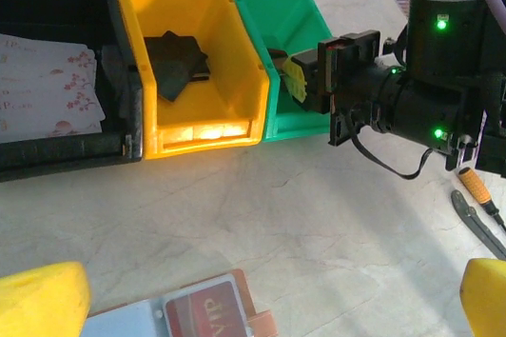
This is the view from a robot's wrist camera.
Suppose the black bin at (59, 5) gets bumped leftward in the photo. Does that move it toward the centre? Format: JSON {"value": "no"}
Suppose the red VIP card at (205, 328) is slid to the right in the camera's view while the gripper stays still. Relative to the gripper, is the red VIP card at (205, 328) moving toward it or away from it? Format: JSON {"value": "toward it"}
